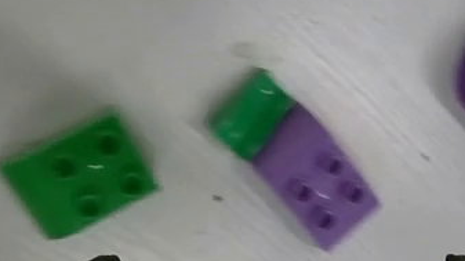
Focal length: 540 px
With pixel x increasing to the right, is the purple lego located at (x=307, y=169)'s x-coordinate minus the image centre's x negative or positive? positive
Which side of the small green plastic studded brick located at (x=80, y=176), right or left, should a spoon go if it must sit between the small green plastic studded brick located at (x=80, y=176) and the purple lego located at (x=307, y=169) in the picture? right
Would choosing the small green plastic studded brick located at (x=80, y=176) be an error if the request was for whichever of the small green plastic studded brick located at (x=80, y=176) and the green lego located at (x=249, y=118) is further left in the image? no
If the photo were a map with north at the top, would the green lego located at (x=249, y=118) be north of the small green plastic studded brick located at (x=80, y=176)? yes
